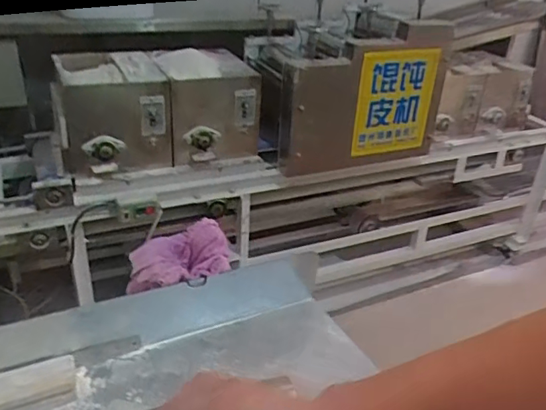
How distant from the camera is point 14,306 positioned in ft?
6.05

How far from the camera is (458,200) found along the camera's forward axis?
2.54 m

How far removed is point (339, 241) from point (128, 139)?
102.0cm

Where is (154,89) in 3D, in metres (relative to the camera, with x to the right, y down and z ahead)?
(-0.281, -0.275, 1.275)

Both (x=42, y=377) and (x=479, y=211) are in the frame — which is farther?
(x=479, y=211)

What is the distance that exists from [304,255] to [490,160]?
937mm

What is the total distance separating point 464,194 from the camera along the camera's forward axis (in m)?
2.39

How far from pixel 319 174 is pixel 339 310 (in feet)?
2.87

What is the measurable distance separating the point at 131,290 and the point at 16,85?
3.554 ft

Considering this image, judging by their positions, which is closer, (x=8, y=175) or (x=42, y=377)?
(x=42, y=377)

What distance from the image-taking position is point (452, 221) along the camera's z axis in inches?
93.43

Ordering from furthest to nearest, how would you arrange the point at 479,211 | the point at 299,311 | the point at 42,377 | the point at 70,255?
the point at 479,211
the point at 70,255
the point at 299,311
the point at 42,377

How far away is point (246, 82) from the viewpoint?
54.42 inches

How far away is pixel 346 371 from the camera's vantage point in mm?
693

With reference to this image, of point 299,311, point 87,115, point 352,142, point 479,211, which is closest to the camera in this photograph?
point 299,311

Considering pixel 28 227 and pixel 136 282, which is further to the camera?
pixel 28 227

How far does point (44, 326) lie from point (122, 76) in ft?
2.72

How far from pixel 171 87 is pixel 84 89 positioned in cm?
20.0

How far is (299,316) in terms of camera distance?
2.621 ft

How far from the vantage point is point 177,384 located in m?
0.66

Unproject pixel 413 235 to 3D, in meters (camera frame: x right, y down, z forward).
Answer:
(0.625, 0.134, 2.315)

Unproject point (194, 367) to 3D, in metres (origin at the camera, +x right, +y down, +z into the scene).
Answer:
(-0.101, 0.210, 0.687)

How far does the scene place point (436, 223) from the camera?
232.9cm
